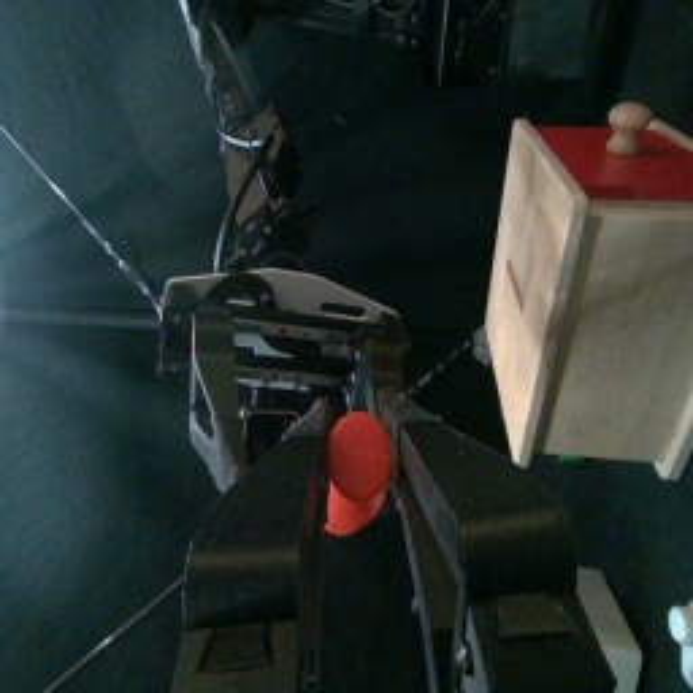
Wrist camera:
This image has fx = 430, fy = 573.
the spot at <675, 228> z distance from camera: 25 centimeters
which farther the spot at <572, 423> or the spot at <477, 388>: the spot at <477, 388>
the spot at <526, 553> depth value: 7 centimeters
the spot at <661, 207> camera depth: 25 centimeters
